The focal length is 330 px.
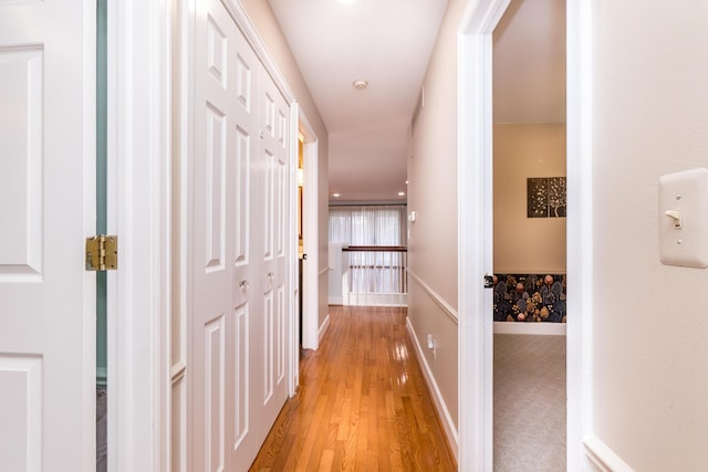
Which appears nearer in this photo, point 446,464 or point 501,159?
point 446,464

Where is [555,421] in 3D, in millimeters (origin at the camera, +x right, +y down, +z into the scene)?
(1234, 1136, 2045)

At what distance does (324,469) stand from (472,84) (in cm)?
197

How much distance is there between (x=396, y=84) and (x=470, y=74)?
1.54 m

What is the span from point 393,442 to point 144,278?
5.28ft

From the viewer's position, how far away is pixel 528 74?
2742 mm

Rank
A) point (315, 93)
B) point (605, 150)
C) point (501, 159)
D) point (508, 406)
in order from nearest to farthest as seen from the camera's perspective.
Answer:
point (605, 150) → point (508, 406) → point (315, 93) → point (501, 159)

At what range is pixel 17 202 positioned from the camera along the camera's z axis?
34.5 inches

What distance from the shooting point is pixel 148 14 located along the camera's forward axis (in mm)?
887

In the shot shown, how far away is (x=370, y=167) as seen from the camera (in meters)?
6.06

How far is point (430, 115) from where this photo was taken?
2.49m

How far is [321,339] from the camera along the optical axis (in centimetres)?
368

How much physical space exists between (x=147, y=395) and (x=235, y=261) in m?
0.68

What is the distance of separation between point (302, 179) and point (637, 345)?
3.28m

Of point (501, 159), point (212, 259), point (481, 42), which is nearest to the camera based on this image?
point (212, 259)

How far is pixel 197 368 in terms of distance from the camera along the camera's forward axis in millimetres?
1174

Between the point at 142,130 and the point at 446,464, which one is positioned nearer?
the point at 142,130

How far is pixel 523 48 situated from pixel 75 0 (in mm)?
2524

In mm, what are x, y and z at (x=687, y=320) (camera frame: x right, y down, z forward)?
(433, 109, 434)

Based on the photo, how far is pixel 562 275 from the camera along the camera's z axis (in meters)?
3.84

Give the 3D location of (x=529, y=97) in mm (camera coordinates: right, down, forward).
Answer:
(1696, -1337, 3236)

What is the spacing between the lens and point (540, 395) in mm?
2412

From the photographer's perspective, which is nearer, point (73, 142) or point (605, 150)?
point (605, 150)
